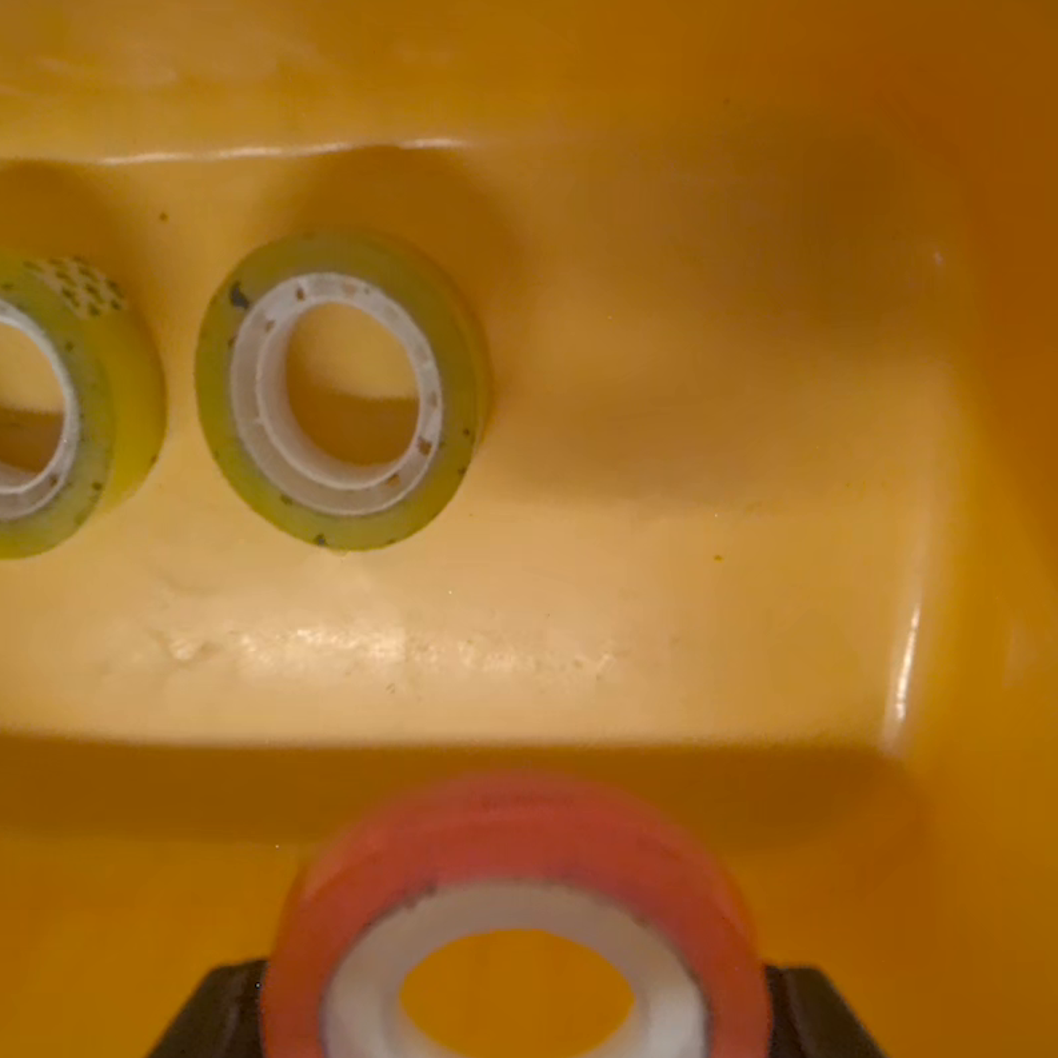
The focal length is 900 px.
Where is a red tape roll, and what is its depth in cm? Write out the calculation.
Location: (490, 854)
Edges: (263, 994), (766, 994)
Size in pixels = 766 - 263 = 503 px
Actual size ≈ 4.7 cm
Depth = focal length × actual size / size in pixels = 900 × 4.7 / 503 = 8.4 cm
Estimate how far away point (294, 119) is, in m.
0.145
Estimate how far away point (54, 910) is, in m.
0.183
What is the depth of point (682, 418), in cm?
15.9
